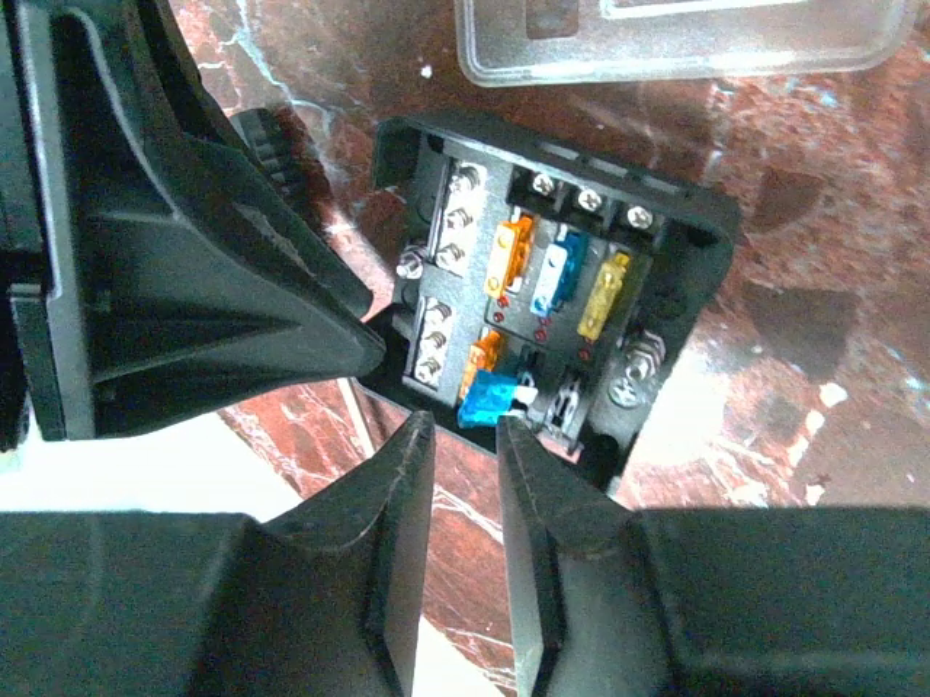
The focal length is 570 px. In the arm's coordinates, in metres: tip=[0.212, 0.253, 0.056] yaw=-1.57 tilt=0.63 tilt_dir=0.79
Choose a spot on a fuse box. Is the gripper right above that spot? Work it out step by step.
Fuse box: at (560, 269)
Spot straight below the gripper: (467, 401)
Error right in the picture ~ 0.023 m
Error up in the picture ~ 0.041 m
Picture right, in the arm's axes = (cos(yaw), sin(yaw)) = (cos(-1.57), sin(-1.57)) = (0.001, -1.000)
Picture up, in the arm's axes = (-sin(yaw), cos(yaw)) = (1.000, 0.001)
Move = error right * picture right + error up * picture up = 0.023 * (0.001, -1.000) + 0.041 * (1.000, 0.001) = (0.041, -0.023) m
Goal = tip + move = (0.212, 0.253) + (0.041, -0.023) = (0.253, 0.230) m
Distance to move = sqrt(0.041**2 + (-0.023)**2) = 0.047 m
Lined up (within 0.02 m)? 0.047 >= 0.02, so no
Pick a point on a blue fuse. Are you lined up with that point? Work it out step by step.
Blue fuse: at (491, 392)
Spot straight below the gripper: (467, 401)
Error right in the picture ~ 0.006 m
Error up in the picture ~ 0.003 m
Picture right, in the arm's axes = (cos(yaw), sin(yaw)) = (cos(-1.57), sin(-1.57)) = (0.001, -1.000)
Picture up, in the arm's axes = (-sin(yaw), cos(yaw)) = (1.000, 0.001)
Move = error right * picture right + error up * picture up = 0.006 * (0.001, -1.000) + 0.003 * (1.000, 0.001) = (0.003, -0.006) m
Goal = tip + move = (0.212, 0.253) + (0.003, -0.006) = (0.215, 0.247) m
Distance to move = sqrt(0.003**2 + (-0.006)**2) = 0.007 m
Lined up (within 0.02 m)? 0.007 < 0.02, so yes
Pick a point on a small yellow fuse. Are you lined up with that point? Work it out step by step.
Small yellow fuse: at (612, 272)
Spot straight below the gripper: (467, 401)
Error right in the picture ~ 0.035 m
Error up in the picture ~ 0.041 m
Picture right, in the arm's axes = (cos(yaw), sin(yaw)) = (cos(-1.57), sin(-1.57)) = (0.001, -1.000)
Picture up, in the arm's axes = (-sin(yaw), cos(yaw)) = (1.000, 0.001)
Move = error right * picture right + error up * picture up = 0.035 * (0.001, -1.000) + 0.041 * (1.000, 0.001) = (0.041, -0.035) m
Goal = tip + move = (0.212, 0.253) + (0.041, -0.035) = (0.253, 0.218) m
Distance to move = sqrt(0.041**2 + (-0.035)**2) = 0.054 m
Lined up (within 0.02 m)? 0.054 >= 0.02, so no
